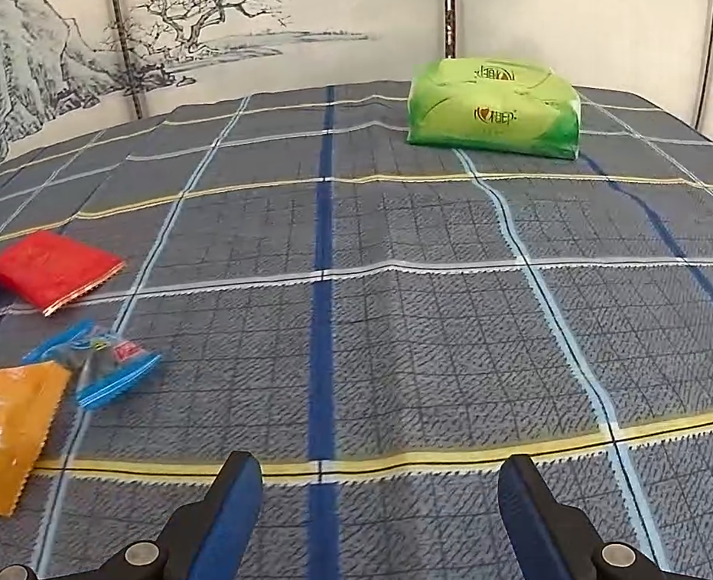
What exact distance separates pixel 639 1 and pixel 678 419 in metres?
0.74

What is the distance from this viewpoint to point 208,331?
0.676ft

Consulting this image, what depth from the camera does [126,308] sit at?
22.6 centimetres

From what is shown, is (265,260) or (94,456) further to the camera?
(265,260)

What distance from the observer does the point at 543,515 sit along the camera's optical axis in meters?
0.07

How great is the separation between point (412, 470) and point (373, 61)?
0.64 metres

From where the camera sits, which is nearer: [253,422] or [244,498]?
[244,498]

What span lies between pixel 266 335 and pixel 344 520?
0.305ft

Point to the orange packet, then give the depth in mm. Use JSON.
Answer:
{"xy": [0, 433], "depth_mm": 131}

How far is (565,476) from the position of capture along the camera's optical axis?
13.5cm

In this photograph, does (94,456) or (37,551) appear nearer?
(37,551)

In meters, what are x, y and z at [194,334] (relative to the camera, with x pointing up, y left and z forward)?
(-0.019, 0.074, 0.205)

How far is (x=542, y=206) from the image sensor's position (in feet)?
0.90

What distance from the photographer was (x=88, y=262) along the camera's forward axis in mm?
249

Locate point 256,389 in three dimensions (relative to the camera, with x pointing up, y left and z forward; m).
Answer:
(-0.038, 0.039, 0.176)

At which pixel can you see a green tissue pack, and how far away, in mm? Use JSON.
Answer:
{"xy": [491, 105], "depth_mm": 325}

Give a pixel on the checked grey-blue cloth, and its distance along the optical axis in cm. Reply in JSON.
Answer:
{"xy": [603, 355], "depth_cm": 17.5}

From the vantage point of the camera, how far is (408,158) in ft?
1.12

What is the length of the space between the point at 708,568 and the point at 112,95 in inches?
33.49

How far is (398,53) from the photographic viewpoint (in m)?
0.63
